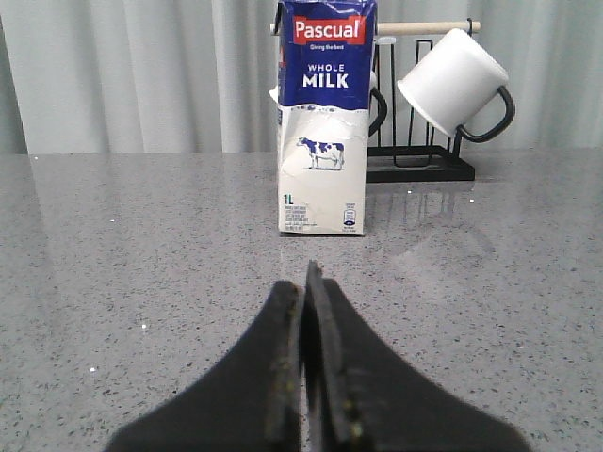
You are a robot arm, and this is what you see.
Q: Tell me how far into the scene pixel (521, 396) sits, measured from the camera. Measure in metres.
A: The camera is 0.228 m from pixel (521, 396).
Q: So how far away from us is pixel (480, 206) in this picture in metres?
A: Roughly 0.481 m from the viewpoint.
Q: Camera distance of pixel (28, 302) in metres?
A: I'd say 0.312 m.
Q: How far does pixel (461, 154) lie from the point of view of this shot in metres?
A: I'd say 0.691 m.
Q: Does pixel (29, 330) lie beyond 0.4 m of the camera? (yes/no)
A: No.
